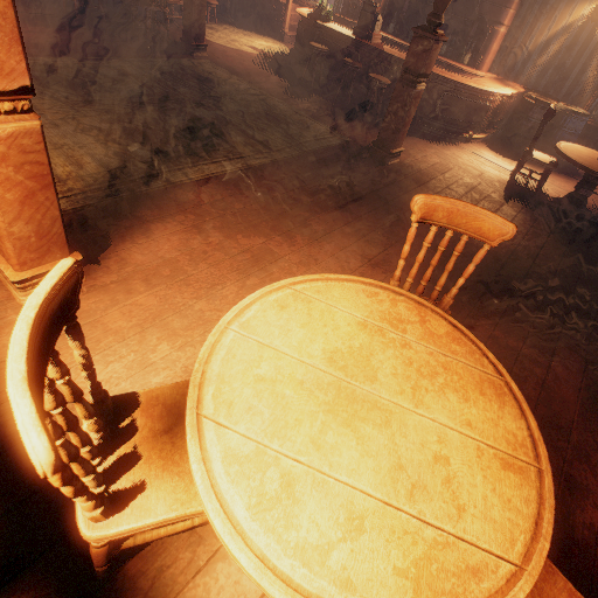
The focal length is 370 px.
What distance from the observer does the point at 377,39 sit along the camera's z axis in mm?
6919

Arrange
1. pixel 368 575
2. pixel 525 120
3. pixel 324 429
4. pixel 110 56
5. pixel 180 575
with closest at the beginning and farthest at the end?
pixel 368 575 → pixel 324 429 → pixel 180 575 → pixel 110 56 → pixel 525 120

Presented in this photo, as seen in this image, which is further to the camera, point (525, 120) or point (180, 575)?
point (525, 120)

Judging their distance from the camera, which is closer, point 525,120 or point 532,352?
point 532,352

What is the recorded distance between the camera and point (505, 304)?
3.43 m

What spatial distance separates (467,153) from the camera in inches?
252

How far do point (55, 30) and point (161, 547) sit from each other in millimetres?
7705

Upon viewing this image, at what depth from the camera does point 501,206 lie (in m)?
5.06

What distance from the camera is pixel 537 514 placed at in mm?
1273

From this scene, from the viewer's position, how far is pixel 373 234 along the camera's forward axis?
12.5 ft

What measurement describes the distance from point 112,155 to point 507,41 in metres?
8.47

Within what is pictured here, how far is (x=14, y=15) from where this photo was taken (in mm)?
1557

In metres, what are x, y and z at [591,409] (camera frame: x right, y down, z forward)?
(2.21, 0.83, 2.73)

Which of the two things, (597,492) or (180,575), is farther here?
(597,492)

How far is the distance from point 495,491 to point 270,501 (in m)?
0.78

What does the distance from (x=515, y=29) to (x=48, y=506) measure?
406 inches

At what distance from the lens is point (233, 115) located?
201 inches

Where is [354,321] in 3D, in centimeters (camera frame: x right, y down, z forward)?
(26, 10, 173)

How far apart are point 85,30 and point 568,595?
352 inches

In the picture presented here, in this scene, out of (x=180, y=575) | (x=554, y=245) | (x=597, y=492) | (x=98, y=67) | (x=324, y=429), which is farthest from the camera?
(x=98, y=67)

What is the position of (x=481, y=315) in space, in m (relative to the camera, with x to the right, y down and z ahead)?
(1.64, 0.14, 3.23)

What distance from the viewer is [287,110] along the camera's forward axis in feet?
18.9

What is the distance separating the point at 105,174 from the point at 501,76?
8.59 m
